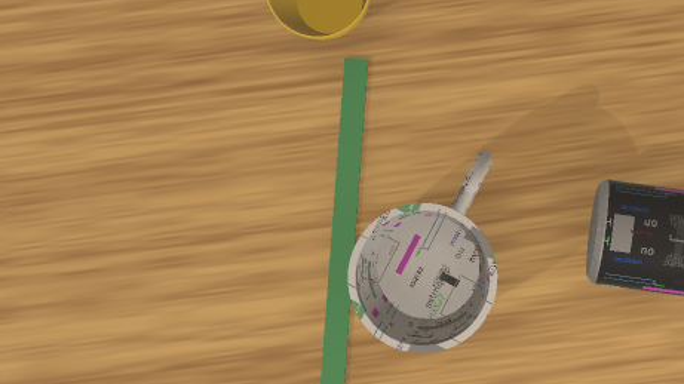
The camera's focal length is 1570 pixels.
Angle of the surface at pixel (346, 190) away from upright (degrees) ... 90°
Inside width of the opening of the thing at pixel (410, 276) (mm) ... 78 millimetres
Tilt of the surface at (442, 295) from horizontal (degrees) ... 0°
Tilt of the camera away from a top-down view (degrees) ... 5°
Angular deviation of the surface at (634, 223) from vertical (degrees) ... 75°
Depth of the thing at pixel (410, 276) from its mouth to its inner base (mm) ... 112 millimetres
